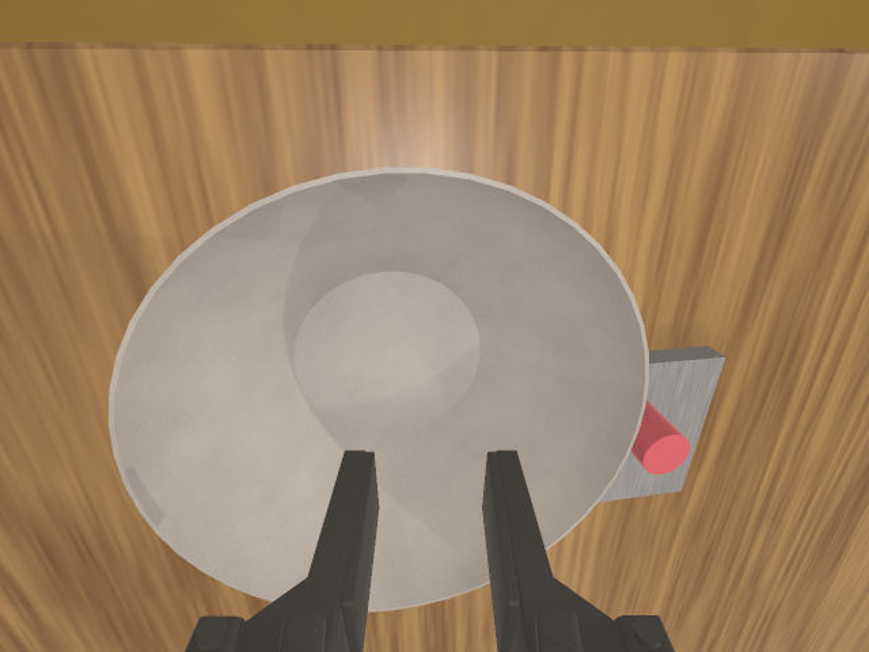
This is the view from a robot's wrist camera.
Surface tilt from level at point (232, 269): 53°
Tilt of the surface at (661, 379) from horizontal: 0°
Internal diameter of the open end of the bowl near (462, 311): 17.6 cm
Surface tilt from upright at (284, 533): 36°
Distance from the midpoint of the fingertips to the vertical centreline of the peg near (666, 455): 12.9 cm
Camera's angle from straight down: 28°
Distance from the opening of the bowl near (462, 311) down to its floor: 5.7 cm
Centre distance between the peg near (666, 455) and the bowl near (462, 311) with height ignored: 12.6 cm
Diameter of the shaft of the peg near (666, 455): 2.3 cm
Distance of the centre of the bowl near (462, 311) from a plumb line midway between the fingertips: 1.6 cm
